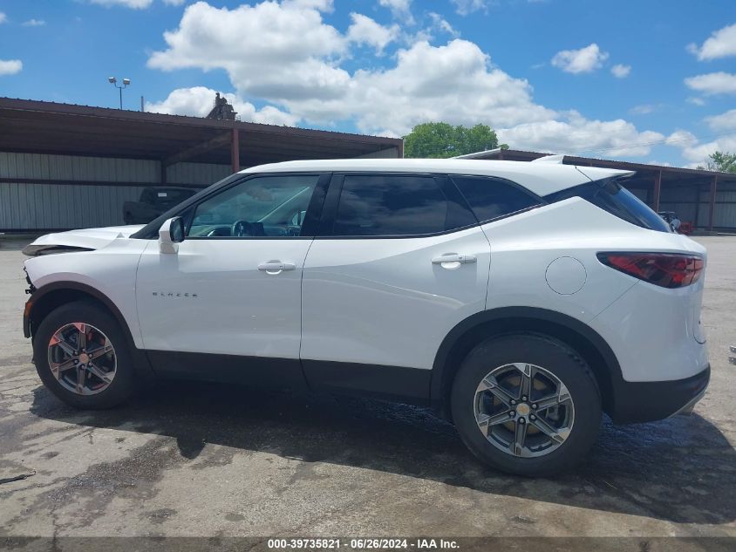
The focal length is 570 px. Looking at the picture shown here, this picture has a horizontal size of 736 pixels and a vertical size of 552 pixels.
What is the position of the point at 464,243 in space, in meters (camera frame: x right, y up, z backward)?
(0.54, 0.18, -3.14)

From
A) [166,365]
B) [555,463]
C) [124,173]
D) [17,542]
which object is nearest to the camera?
[17,542]

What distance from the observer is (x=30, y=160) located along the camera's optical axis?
2352 centimetres

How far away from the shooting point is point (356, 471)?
3.22 meters

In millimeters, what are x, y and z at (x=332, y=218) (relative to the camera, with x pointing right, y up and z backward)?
(-218, 356, -3500)

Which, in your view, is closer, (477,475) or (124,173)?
(477,475)

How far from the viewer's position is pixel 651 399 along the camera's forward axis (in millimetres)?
2915

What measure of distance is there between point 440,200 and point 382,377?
109 centimetres

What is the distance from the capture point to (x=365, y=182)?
11.6ft

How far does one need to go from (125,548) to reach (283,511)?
717 mm

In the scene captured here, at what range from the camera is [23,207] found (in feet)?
77.5

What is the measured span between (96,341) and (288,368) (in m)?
1.54

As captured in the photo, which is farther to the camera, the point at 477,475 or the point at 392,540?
the point at 477,475

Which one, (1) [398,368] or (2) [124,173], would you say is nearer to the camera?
(1) [398,368]

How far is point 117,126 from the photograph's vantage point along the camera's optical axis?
18.0 metres

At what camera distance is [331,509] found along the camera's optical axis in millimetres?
2795

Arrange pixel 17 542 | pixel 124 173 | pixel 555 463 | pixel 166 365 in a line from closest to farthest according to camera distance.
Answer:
pixel 17 542, pixel 555 463, pixel 166 365, pixel 124 173

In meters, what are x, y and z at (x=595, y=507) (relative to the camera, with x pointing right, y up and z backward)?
(1.14, -1.16, -2.84)

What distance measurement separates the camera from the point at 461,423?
3178 millimetres

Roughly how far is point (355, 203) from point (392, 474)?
161 cm

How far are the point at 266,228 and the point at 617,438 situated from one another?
269 cm

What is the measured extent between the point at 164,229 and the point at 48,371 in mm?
1466

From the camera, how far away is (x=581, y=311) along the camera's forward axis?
291 cm
